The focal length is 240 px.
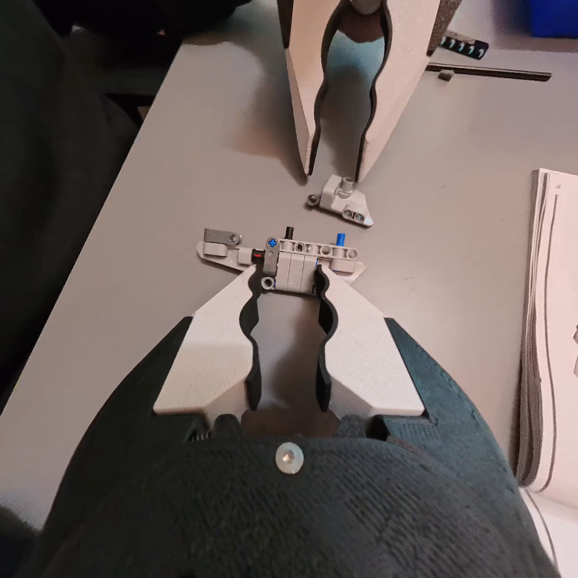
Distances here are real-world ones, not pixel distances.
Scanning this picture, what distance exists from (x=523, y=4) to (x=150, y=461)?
40.8cm

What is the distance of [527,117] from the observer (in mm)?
182

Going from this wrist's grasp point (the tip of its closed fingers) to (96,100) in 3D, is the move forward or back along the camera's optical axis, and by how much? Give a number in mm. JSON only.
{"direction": "forward", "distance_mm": 54}

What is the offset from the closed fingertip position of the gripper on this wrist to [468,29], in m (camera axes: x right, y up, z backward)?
(0.156, 0.211, -0.058)

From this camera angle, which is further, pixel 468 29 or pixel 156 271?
pixel 468 29

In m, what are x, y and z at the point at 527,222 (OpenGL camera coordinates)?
(0.157, 0.044, -0.159)

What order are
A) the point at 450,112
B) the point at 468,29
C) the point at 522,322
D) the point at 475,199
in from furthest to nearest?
1. the point at 468,29
2. the point at 450,112
3. the point at 475,199
4. the point at 522,322

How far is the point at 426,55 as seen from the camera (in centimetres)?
12.3

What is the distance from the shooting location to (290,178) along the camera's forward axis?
0.589ft

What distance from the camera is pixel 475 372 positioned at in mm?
137

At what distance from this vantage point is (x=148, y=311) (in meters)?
0.157

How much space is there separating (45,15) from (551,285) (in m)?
0.462

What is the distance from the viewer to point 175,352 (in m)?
0.078

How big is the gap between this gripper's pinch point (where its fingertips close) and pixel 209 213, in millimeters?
73

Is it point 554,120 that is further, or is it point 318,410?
point 554,120

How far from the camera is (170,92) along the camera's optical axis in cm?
21.0

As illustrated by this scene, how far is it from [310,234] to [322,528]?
0.148 metres

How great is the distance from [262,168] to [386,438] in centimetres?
18.4

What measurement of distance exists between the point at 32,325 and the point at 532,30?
0.446m

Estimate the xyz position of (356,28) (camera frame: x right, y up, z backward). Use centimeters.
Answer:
(4.6, 17.8, -16.6)

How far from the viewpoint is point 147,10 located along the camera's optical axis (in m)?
0.216

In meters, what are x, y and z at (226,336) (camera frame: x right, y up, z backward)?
(-0.022, -0.016, -0.084)

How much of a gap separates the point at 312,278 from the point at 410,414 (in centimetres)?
9.3

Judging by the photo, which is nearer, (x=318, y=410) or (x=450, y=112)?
(x=318, y=410)

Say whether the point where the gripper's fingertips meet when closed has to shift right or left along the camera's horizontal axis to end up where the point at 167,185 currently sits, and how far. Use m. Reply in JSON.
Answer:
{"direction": "left", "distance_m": 0.092}

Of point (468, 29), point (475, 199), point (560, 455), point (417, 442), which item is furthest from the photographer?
point (468, 29)

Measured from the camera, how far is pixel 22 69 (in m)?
0.162
